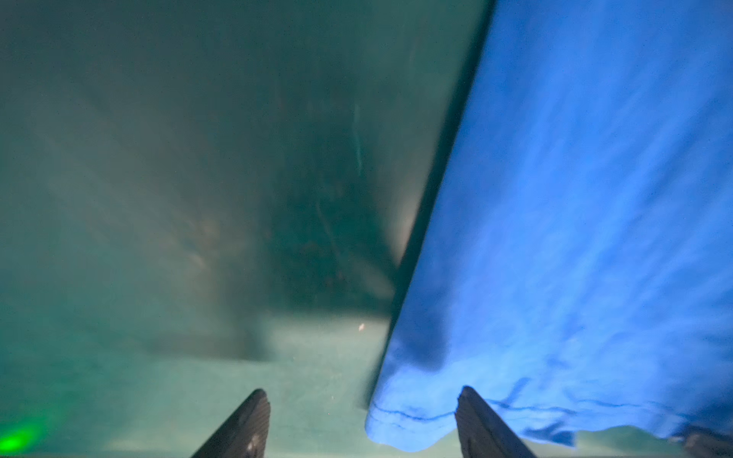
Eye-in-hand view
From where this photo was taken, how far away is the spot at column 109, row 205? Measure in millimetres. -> About 76 mm.
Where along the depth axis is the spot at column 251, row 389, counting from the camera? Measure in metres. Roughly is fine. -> About 0.12 m.
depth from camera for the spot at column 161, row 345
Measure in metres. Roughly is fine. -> About 0.10 m.
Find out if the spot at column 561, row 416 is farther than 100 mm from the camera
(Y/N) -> Y.
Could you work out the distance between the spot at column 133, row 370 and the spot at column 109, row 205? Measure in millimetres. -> About 70 mm.
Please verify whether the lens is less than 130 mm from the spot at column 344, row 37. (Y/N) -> Y.
